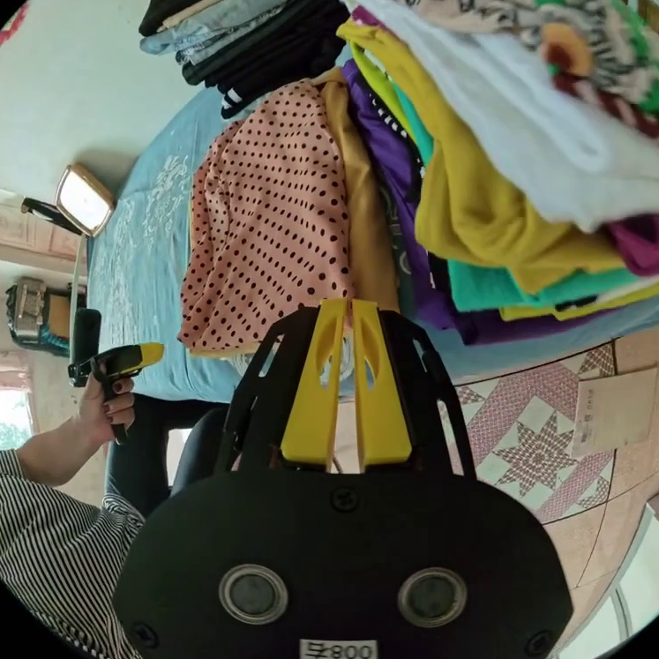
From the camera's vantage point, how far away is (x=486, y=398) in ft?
2.615

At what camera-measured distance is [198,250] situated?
0.370 metres

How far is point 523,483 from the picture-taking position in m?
0.697

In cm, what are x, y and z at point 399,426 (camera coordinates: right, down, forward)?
(2.0, 2.9, 6.9)

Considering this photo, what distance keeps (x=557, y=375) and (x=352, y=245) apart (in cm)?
96.4

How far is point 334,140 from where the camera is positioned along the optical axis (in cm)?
25.7

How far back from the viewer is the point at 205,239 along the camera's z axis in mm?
374

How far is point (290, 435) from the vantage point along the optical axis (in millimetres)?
67

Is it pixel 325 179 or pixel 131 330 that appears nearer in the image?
pixel 325 179

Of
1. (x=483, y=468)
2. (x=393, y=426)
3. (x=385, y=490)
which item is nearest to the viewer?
(x=385, y=490)

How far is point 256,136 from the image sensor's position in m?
0.313

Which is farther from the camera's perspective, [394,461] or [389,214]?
[389,214]

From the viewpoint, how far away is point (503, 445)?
0.758m

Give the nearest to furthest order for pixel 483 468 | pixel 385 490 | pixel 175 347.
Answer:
1. pixel 385 490
2. pixel 175 347
3. pixel 483 468

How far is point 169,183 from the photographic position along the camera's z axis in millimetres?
582

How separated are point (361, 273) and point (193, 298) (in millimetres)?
273

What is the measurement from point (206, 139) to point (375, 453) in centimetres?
77.8

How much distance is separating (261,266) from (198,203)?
226mm

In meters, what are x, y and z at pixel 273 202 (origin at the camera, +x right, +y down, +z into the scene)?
(-0.080, -0.172, 0.308)

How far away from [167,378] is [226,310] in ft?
1.029

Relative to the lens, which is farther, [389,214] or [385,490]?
[389,214]

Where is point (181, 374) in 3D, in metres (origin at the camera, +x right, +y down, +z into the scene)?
(-0.307, 0.097, 0.463)

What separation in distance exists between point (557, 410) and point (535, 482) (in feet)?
1.022
